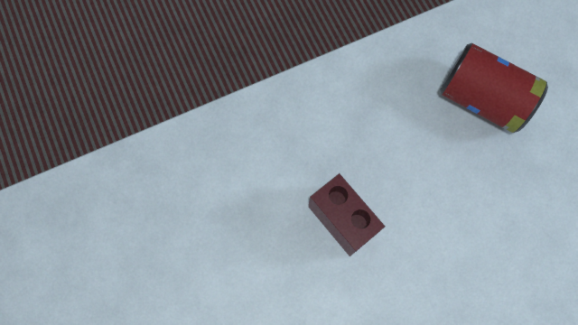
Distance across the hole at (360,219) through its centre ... 0.022 m
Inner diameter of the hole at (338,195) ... 0.022 m
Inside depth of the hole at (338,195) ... 0.030 m
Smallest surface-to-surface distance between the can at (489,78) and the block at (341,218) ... 0.178 m
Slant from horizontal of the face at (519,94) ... 17°
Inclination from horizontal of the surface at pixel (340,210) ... 0°
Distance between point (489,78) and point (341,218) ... 0.249 m
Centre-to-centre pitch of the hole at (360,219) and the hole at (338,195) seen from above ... 0.037 m
